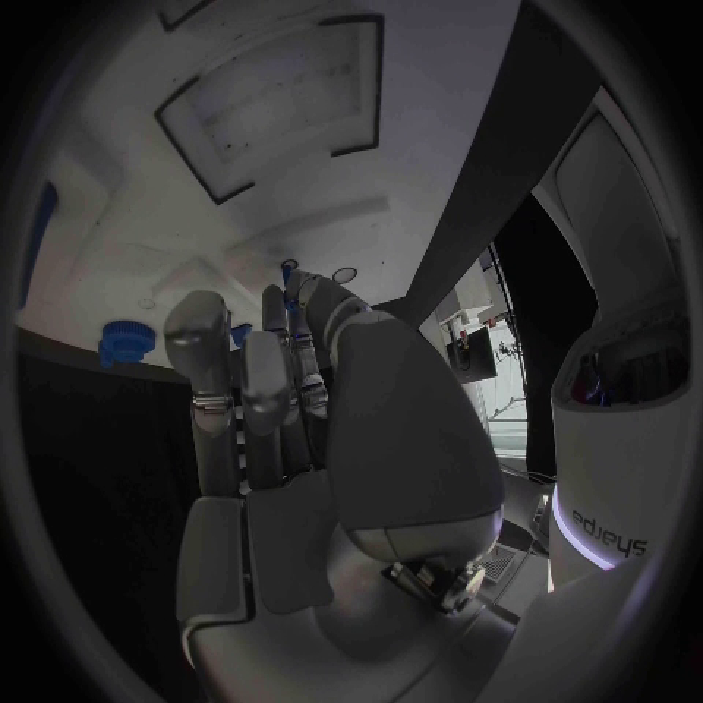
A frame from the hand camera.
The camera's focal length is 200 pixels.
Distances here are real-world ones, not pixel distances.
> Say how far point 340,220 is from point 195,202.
8.2 centimeters
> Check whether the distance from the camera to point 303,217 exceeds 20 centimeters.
no
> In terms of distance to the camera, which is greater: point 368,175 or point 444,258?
point 444,258
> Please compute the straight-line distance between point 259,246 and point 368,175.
7.4 centimeters
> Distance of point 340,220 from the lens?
11.0 centimeters
